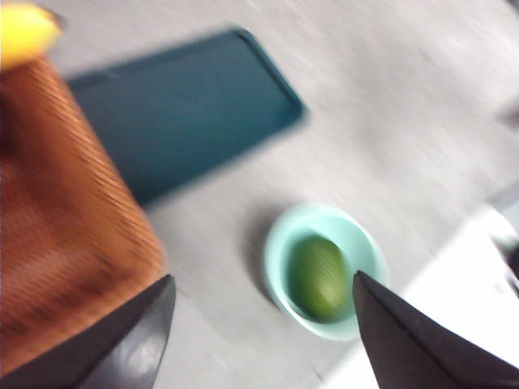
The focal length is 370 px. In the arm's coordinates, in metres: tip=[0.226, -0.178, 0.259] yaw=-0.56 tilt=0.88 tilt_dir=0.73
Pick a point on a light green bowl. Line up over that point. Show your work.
Light green bowl: pixel (306, 219)
Where the gripper would land: (183, 347)
Error right in the image ~ 0.112 m
Error up in the image ~ 0.123 m
Image right, in the arm's axes = (cos(yaw), sin(yaw)) = (cos(-0.56), sin(-0.56)) = (0.847, -0.531)
Image up, in the arm's axes = (-sin(yaw), cos(yaw)) = (0.531, 0.847)
Move = error right * image right + error up * image up = 0.112 * (0.847, -0.531) + 0.123 * (0.531, 0.847) = (0.160, 0.045) m
Target = tip + move = (0.226, -0.178) + (0.160, 0.045) = (0.386, -0.133) m
Distance to move = sqrt(0.160**2 + 0.045**2) = 0.166 m
Lined up before the move (within 0.02 m)? 0.166 >= 0.02, so no
